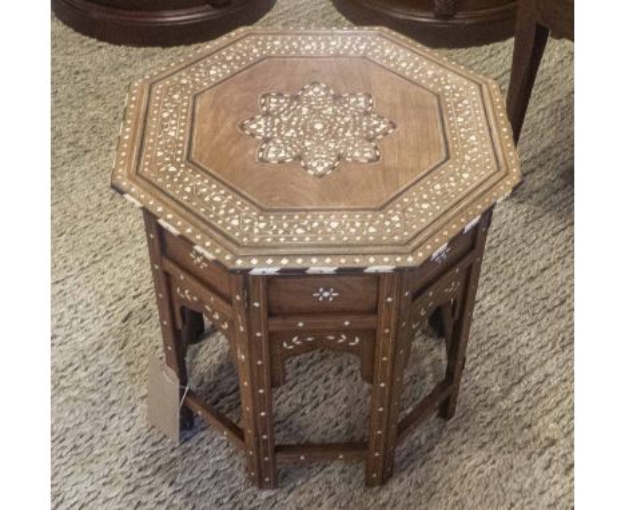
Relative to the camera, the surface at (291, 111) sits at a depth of 164 cm.
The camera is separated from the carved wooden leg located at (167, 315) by 170 cm.
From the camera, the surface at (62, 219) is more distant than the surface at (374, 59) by 49 cm.
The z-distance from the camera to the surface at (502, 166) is 155 cm.
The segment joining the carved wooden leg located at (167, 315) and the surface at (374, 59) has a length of 45 cm.
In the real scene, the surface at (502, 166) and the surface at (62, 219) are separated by 94 cm, point to point.
